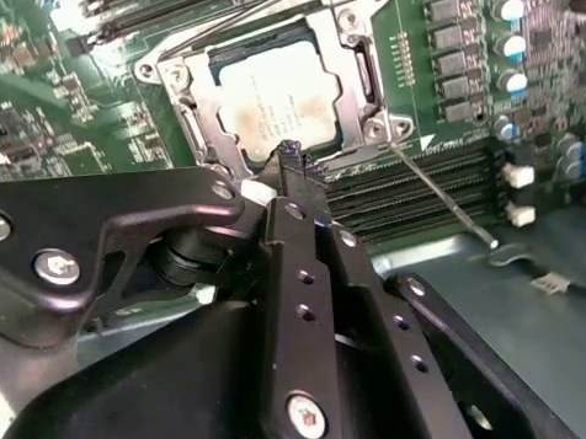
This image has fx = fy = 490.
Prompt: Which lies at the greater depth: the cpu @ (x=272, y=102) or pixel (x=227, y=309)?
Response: the cpu @ (x=272, y=102)

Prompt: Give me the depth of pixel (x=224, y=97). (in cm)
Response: approximately 19.3 centimeters

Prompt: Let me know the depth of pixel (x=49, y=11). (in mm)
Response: approximately 171 millimeters

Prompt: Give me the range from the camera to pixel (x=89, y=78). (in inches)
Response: approximately 7.6 inches

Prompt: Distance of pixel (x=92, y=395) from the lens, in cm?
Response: approximately 5.8 centimeters

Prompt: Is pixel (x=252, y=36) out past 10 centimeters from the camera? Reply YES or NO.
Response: YES

